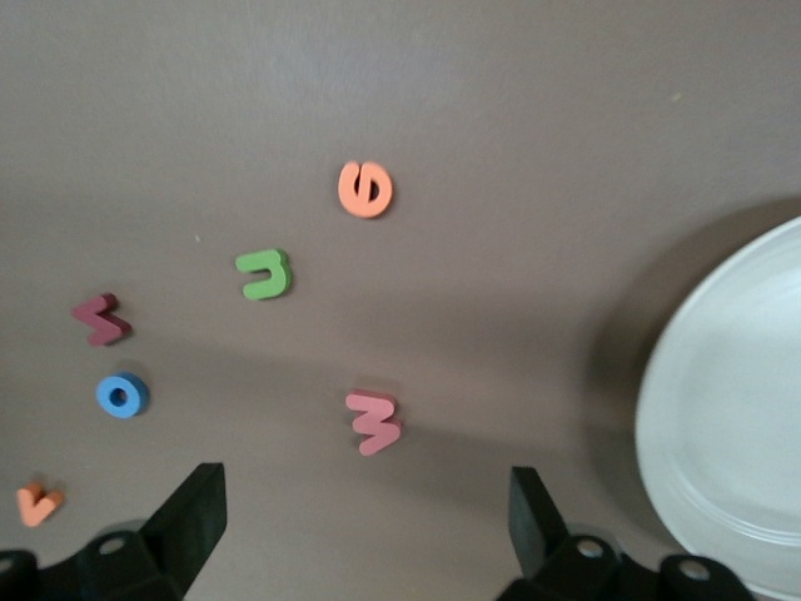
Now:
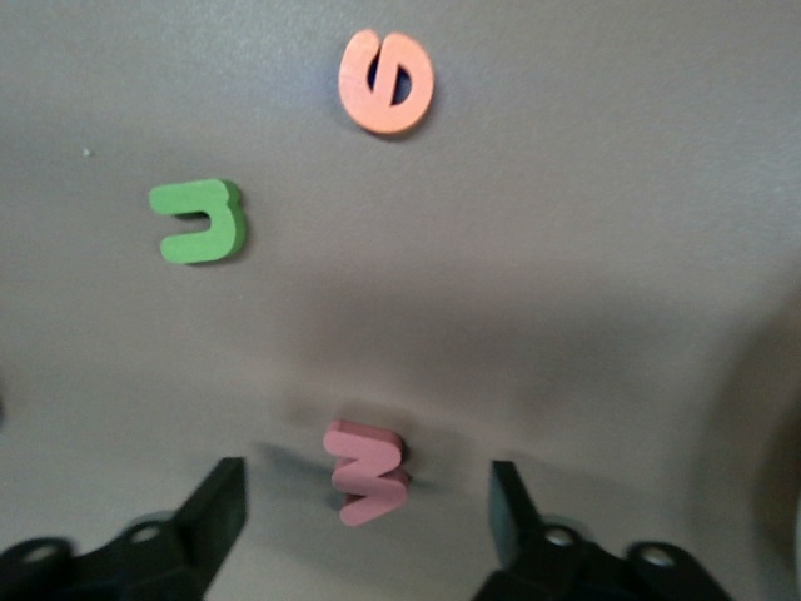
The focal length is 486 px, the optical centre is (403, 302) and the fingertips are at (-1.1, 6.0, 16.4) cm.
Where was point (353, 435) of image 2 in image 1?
[363, 396]
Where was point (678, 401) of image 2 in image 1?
[565, 360]
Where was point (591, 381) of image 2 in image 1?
[508, 353]
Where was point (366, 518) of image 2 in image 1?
[375, 450]
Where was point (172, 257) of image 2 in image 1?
[249, 295]
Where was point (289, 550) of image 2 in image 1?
[330, 475]
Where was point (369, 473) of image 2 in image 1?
[375, 420]
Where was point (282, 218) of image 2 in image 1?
[312, 268]
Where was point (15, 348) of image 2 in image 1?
[159, 356]
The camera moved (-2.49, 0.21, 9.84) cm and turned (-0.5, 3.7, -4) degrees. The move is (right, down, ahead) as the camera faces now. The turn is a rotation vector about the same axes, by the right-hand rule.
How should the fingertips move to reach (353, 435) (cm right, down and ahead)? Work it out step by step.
In image 1: (363, 396)
Lens distortion: small
Corrected for the turn = (363, 396) rotated by (0.5, -3.7, 4) degrees = (325, 388)
Shift in y = 388 − 435 = -47 px
Pixels from centre = 388 − 302 = 86 px
Depth = (focal length × move down − pixels from centre × move ahead) / shift = (486 × 0.21 − 86 × 9.84) / (-47) = (102.06 − 846.24) / (-47) = -744.18 / (-47) = 15.8 cm
Right of the camera = (x − centre x) × depth / focal length = (353 − 403) × 15.8 / 486 = -1.6 cm
Down from the camera = (y − centre y) × depth / focal length = (435 − 302) × 15.8 / 486 = 4.3 cm
Offset = (right, down, depth) − fingertips = (-1.6, 4.3, 15.8) − (-1.1, 6.0, 16.4) = (-0.5, -1.7, -0.6) cm
Between the fingers? maybe
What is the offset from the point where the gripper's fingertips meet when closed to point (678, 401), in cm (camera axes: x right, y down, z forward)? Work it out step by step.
In image 1: (565, 360)
Lens distortion: small
Corrected for the turn = (565, 360) rotated by (0.5, -3.7, 4) degrees = (527, 365)
Shift in x = 527 − 678 = -151 px
Pixels from centre = 527 − 403 = 124 px
Depth = (focal length × move right − pixels from centre × move ahead) / shift = (486 × (-2.49) − 124 × 9.84) / (-151) = (-1210.14 − 1220.16) / (-151) = -2430.3 / (-151) = 16.1 cm
Right of the camera = (x − centre x) × depth / focal length = (678 − 403) × 16.1 / 486 = 9.1 cm
Down from the camera = (y − centre y) × depth / focal length = (401 − 302) × 16.1 / 486 = 3.3 cm
Offset = (right, down, depth) − fingertips = (9.1, 3.3, 16.1) − (-1.1, 6.0, 16.4) = (10.2, -2.7, -0.3) cm
Between the fingers? no
